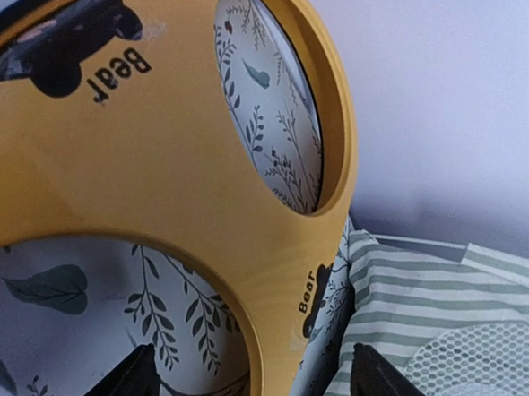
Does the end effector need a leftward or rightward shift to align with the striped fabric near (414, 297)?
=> right
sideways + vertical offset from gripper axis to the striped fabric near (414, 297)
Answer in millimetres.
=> right by 133, down by 75
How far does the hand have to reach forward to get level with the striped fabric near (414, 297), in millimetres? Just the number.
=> 107
